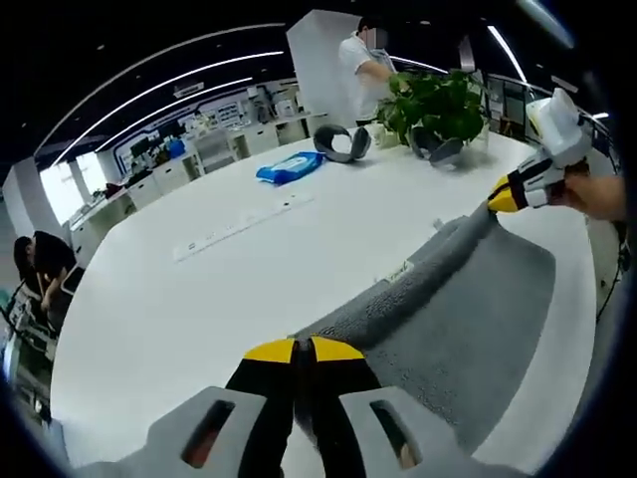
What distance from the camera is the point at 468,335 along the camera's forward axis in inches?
5.62

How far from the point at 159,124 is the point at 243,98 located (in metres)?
2.521

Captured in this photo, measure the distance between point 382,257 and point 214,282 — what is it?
0.225 meters

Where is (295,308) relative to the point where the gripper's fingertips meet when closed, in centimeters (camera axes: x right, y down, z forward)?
(-1.5, 1.9, 9.1)

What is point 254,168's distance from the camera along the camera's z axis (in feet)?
2.237

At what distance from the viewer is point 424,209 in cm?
31.6

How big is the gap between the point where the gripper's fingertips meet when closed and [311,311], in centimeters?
8.8

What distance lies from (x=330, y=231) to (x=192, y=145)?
96.88 inches

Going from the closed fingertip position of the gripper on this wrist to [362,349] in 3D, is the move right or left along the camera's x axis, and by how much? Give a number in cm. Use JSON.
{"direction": "right", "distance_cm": 4.7}

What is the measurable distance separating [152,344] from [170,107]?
6470 millimetres

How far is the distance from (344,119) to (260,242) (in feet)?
9.247

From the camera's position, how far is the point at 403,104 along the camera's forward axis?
1.573 ft

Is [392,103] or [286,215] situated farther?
[392,103]

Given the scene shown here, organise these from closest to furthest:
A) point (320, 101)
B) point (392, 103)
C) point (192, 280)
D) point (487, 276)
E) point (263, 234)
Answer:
point (487, 276), point (192, 280), point (263, 234), point (392, 103), point (320, 101)

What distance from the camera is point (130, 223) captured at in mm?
595

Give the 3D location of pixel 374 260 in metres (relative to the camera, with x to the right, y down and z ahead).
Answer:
(0.077, 0.022, 0.249)

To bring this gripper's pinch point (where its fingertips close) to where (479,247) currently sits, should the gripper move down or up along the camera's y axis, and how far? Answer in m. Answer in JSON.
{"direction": "up", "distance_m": 0.044}

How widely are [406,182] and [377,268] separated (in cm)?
26.0

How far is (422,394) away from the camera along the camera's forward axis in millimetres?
116

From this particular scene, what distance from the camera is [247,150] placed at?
2.321 metres

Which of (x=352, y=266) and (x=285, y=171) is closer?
(x=352, y=266)

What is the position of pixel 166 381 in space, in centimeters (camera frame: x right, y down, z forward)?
(-15.7, 15.1, 15.0)

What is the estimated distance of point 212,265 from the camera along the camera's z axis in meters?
0.298

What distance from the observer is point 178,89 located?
369.6 centimetres

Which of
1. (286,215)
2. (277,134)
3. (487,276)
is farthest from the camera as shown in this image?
(277,134)

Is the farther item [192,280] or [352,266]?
[192,280]

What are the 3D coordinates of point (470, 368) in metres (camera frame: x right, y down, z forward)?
(0.136, 0.108, 0.117)
